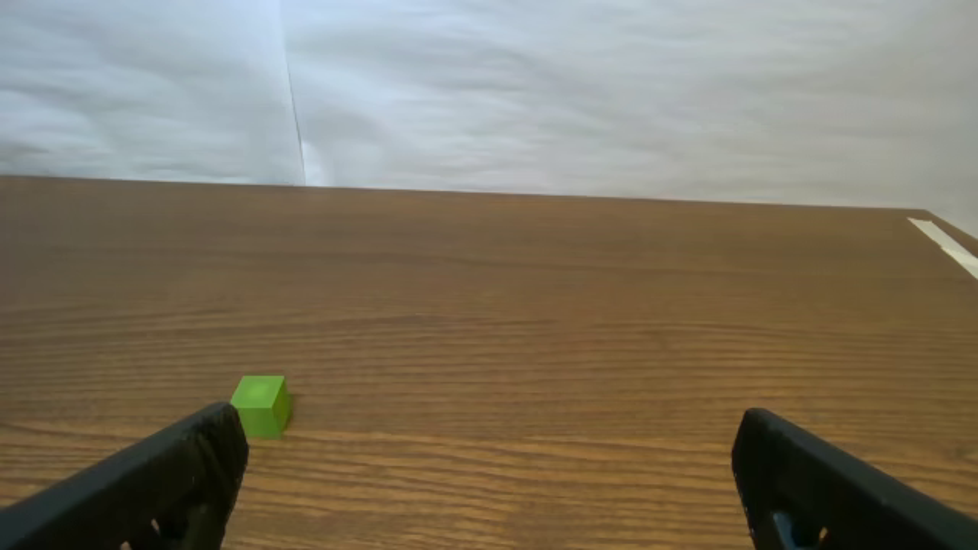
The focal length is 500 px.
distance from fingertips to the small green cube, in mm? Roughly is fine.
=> 247
